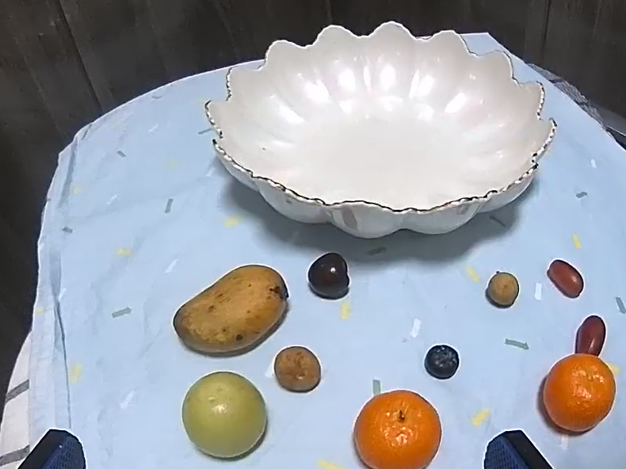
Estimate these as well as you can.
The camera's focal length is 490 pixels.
[request] If the green round fruit at (226, 416) were pushed toward the left edge of the photo, would it get horizontally farther from the orange at (398, 423)?
[reply] yes
[request] Viewed from the camera, which direction does the orange at (398, 423) move if it trades places with the green round fruit at (226, 416): right or left?
[reply] left
